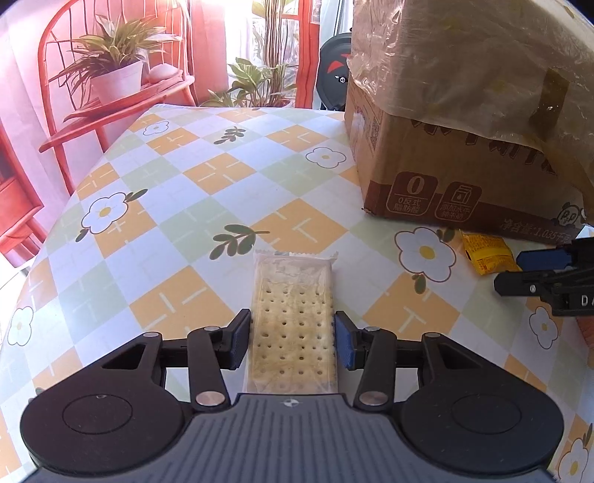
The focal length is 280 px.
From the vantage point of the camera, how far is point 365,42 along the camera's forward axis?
0.18 meters

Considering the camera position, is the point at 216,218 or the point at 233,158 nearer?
the point at 216,218

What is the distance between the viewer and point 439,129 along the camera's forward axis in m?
0.15

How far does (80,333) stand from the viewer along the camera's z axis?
15.1cm

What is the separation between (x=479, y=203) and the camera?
7.75 inches

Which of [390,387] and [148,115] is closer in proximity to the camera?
[390,387]

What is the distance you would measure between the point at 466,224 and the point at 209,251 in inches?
8.74

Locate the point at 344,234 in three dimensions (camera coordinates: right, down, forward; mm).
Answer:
(42, -14, 218)

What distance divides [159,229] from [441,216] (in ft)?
0.79

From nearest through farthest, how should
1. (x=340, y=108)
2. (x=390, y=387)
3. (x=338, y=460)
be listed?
(x=338, y=460)
(x=390, y=387)
(x=340, y=108)

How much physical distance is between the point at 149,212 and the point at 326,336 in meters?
0.19

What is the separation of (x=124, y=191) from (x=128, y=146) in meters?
0.11

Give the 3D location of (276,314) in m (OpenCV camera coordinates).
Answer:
(-0.009, 0.034, 0.149)

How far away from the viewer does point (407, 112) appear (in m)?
0.15

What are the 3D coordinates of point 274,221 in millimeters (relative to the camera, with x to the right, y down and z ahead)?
(-14, -24, 224)

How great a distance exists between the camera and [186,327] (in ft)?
0.54

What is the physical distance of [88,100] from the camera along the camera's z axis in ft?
1.50

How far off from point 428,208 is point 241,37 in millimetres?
783

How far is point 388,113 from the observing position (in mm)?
157

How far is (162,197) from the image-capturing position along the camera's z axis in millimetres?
239

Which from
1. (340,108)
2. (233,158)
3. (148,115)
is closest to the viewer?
(233,158)

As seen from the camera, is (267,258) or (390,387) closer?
(390,387)

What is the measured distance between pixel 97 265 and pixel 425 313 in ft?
0.84
